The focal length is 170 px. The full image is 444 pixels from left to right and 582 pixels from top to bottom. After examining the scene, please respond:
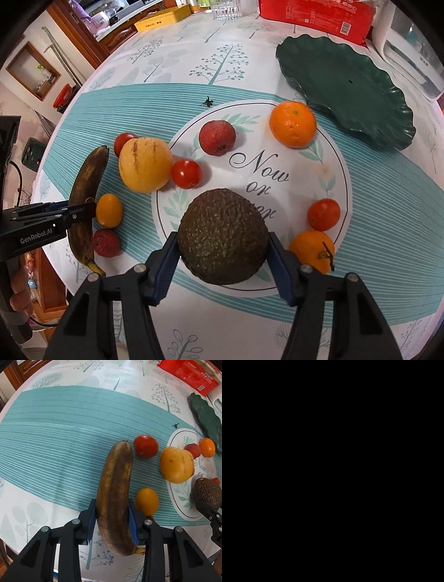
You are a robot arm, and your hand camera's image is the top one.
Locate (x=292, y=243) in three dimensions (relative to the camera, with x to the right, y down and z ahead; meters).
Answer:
(0.053, 0.040, 0.116)

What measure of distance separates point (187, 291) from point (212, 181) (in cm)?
10.7

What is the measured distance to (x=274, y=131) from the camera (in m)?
0.14

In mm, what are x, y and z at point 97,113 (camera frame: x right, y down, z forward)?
(-234, -146, 228)

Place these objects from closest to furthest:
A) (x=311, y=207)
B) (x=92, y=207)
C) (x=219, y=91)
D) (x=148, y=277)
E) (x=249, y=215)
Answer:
(x=148, y=277) < (x=249, y=215) < (x=311, y=207) < (x=92, y=207) < (x=219, y=91)

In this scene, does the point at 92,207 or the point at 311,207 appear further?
the point at 92,207

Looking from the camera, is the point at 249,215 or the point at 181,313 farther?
the point at 181,313

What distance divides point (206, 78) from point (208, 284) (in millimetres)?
248

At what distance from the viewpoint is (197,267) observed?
0.09 meters

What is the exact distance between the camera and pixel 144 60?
0.25 metres

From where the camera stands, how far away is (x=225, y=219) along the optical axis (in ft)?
0.31

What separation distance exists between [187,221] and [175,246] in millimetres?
18

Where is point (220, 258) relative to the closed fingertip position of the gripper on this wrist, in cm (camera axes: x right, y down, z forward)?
(-0.2, 0.1, -4.1)

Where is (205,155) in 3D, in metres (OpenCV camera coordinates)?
(-0.017, -0.035, 0.166)

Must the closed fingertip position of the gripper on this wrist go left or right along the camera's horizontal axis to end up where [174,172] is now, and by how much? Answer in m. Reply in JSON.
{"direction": "left", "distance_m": 0.043}

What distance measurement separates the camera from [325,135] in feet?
0.50

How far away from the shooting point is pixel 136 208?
0.539ft

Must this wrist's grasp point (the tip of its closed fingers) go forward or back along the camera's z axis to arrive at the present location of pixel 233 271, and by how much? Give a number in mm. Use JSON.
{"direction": "back", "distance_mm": 39}

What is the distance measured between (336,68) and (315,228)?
9.68 inches

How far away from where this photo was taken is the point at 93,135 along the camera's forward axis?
21.1 cm

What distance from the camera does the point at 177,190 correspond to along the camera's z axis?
6.35 inches

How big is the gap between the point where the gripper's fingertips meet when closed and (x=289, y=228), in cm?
5.8

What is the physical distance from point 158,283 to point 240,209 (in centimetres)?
6.1

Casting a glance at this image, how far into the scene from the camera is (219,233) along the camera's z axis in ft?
0.30

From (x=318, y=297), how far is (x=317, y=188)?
4.41 inches

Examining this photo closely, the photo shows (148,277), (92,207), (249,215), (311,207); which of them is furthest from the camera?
(92,207)

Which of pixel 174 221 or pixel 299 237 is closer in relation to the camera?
pixel 299 237
